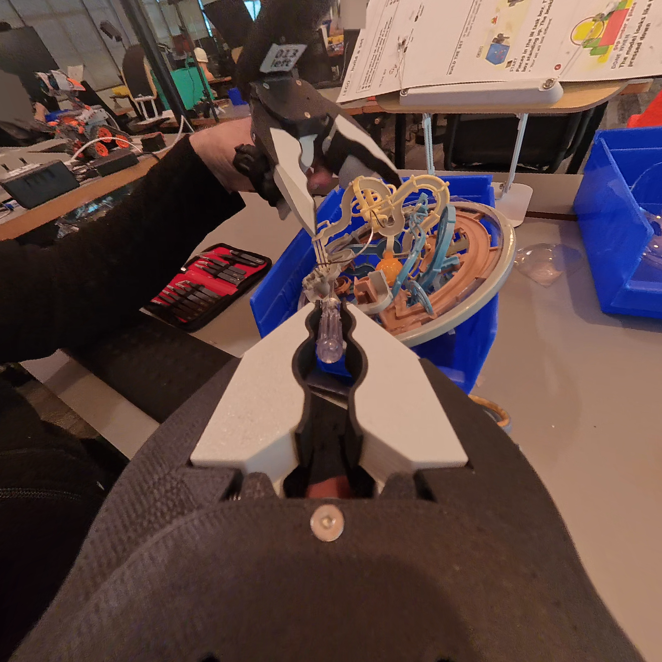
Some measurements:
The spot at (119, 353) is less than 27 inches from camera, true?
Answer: Yes
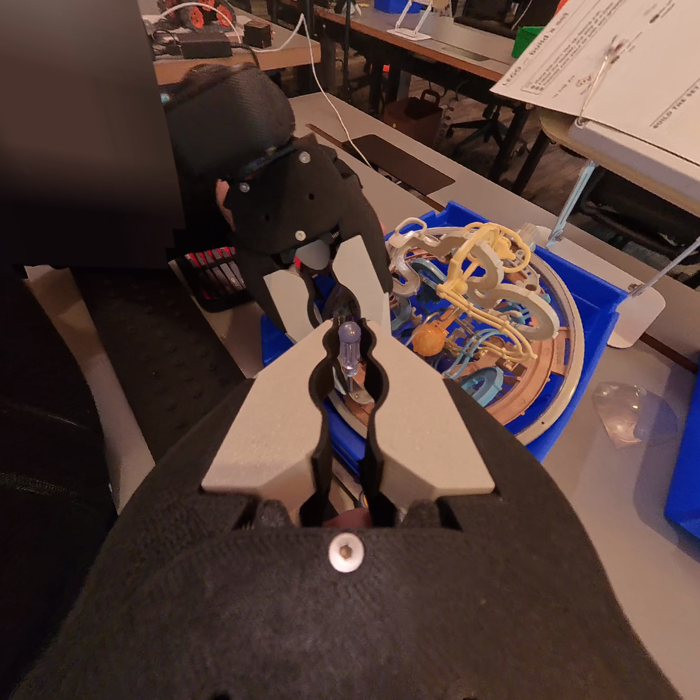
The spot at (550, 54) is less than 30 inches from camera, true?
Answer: Yes
